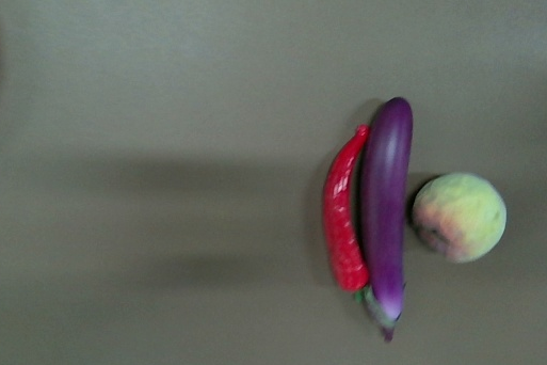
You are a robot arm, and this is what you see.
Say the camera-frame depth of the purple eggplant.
About 35.6 centimetres

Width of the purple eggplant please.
About 3.8 centimetres

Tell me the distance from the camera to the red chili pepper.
About 40.0 centimetres

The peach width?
About 7.8 centimetres

